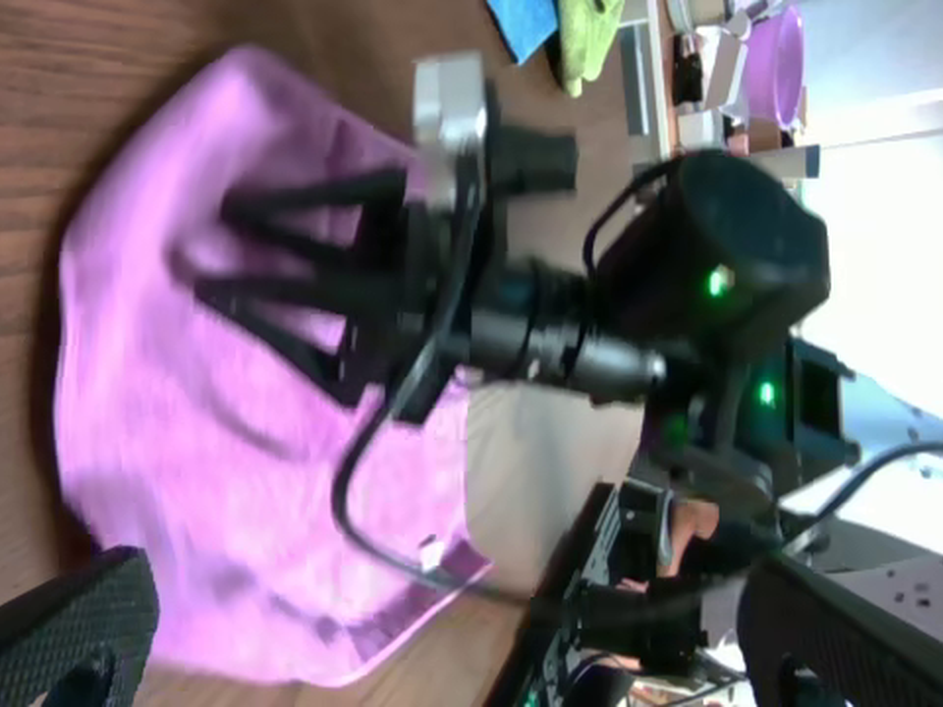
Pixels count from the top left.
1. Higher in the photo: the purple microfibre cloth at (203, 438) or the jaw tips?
the purple microfibre cloth at (203, 438)
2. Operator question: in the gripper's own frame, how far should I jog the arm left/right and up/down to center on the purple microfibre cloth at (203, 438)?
10.1 centimeters left / 7.9 centimeters down
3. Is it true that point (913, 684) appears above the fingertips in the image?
no
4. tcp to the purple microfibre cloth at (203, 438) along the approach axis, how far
15.7 centimeters
